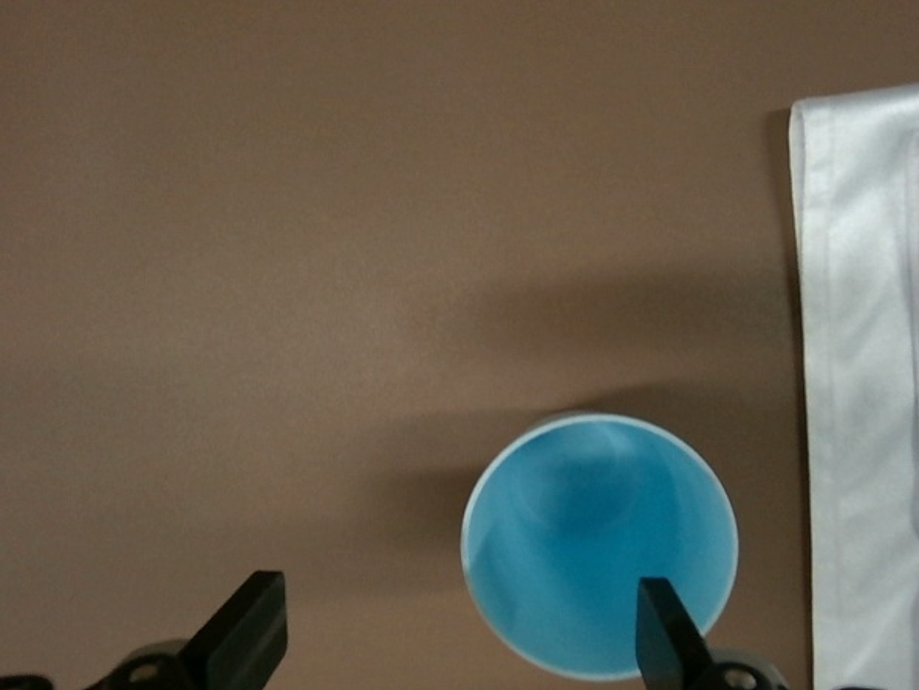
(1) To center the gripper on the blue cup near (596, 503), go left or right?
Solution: right
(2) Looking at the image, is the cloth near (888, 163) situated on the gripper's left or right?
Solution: right
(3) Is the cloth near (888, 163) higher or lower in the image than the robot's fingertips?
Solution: higher
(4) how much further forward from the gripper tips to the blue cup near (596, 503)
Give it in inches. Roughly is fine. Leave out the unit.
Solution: 3
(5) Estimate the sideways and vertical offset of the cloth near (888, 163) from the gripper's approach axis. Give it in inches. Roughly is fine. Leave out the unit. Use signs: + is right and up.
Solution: [6, 5]
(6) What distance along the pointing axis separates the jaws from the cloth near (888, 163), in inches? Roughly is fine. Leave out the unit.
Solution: 3
